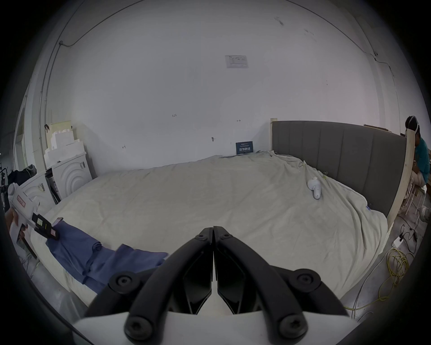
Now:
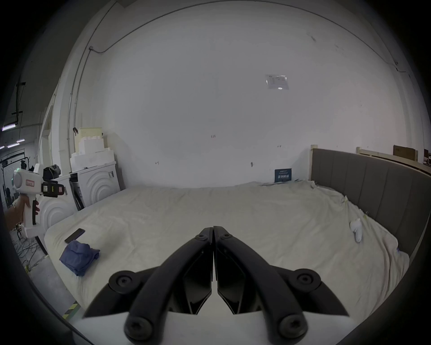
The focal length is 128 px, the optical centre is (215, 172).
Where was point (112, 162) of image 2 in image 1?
[82, 152]
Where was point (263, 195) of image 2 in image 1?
[222, 165]
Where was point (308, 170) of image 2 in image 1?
[269, 142]
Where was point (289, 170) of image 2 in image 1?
[250, 142]
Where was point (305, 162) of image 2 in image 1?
[266, 135]
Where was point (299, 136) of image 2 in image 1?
[258, 111]
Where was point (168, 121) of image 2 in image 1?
[132, 105]
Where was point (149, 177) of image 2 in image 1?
[118, 162]
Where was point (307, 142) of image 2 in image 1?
[266, 116]
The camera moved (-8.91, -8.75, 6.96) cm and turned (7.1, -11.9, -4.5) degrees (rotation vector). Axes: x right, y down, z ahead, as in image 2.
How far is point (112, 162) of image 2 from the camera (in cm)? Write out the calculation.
Match in image 1: (82, 152)
Lens distortion: too large to triangulate
Depth ~ 121.2 cm
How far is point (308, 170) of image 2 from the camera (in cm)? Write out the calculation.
Match in image 1: (269, 142)
Lens distortion: too large to triangulate
Depth ~ 105.9 cm
